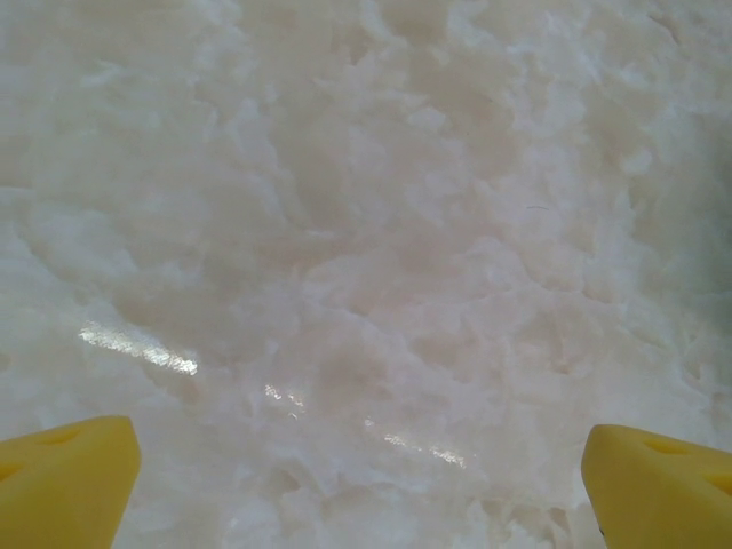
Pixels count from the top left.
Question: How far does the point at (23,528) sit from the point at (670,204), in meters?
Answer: ~0.318 m

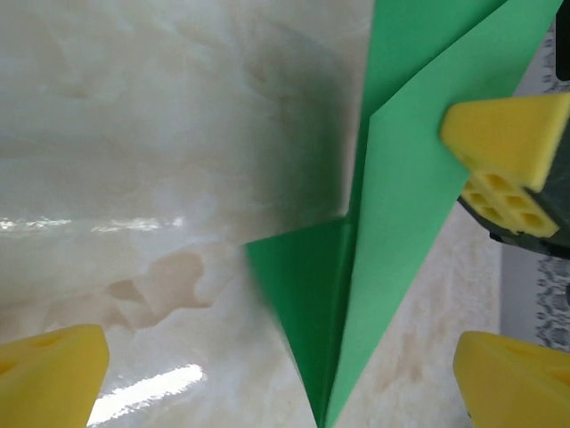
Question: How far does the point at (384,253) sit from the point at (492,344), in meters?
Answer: ~0.047 m

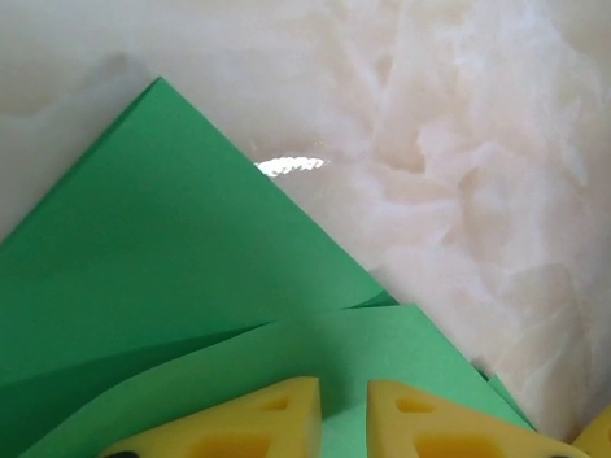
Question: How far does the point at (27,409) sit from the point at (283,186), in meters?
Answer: ~0.049 m

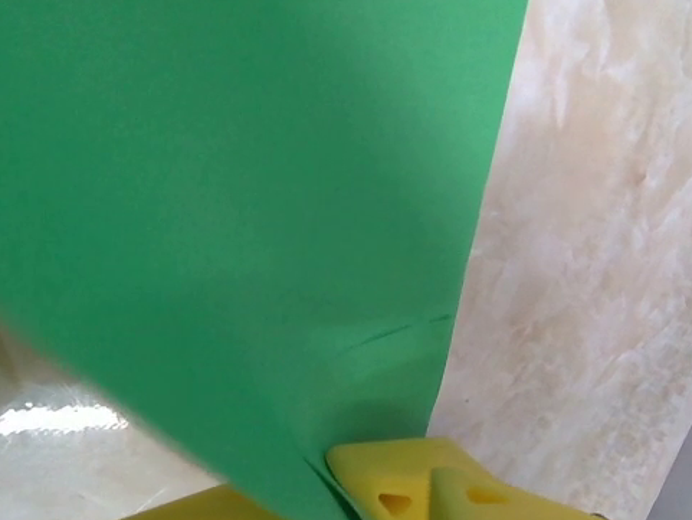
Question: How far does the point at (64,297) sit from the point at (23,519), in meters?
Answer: ~0.045 m

